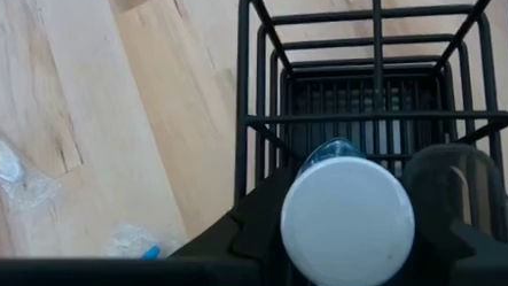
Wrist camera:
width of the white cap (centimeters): 2.3
